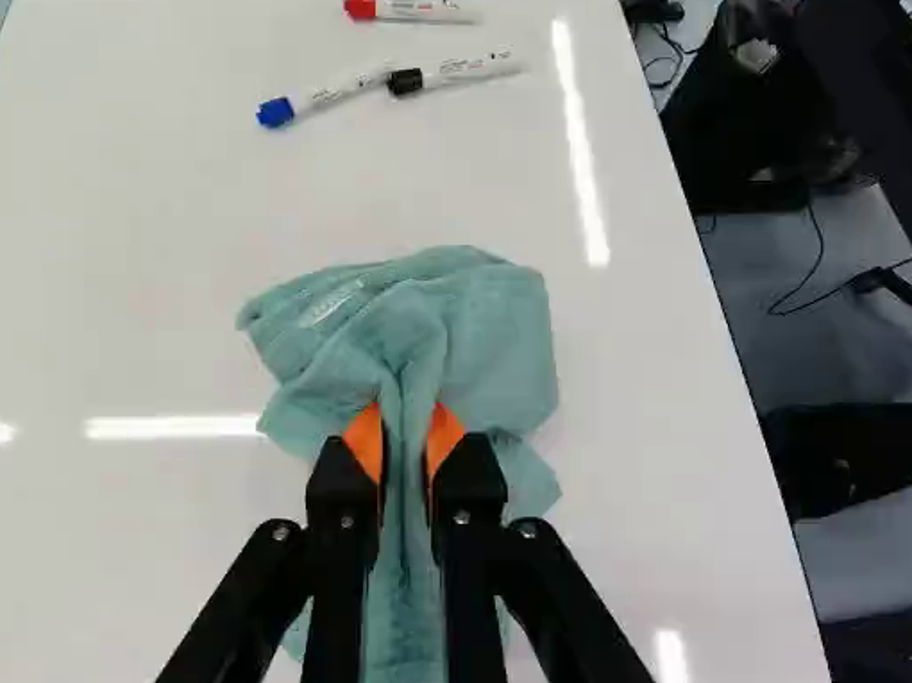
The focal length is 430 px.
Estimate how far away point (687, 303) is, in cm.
30.9
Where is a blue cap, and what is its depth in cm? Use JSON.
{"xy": [274, 111], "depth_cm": 35.0}
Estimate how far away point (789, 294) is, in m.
1.17
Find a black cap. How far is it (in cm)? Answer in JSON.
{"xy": [406, 81], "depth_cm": 35.9}
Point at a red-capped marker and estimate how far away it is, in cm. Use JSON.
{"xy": [367, 8], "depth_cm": 39.0}
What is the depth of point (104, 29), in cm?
40.1
